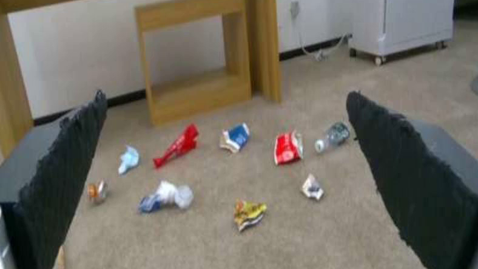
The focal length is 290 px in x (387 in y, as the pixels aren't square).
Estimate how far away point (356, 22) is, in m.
1.937
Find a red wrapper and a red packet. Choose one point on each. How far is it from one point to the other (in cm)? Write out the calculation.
Red wrapper: pixel (184, 143), depth ≈ 125.6 cm
Red packet: pixel (287, 143), depth ≈ 113.2 cm
Offset in the image plane ≈ 41.0 cm
Depth offset = 125.6 - 113.2 = 12.4 cm
Distance = √(offset in the image plane² + depth offset²) = √(41.0² + 12.4²) = 42.8 cm
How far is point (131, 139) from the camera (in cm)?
148.9
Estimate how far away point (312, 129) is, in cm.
127.1
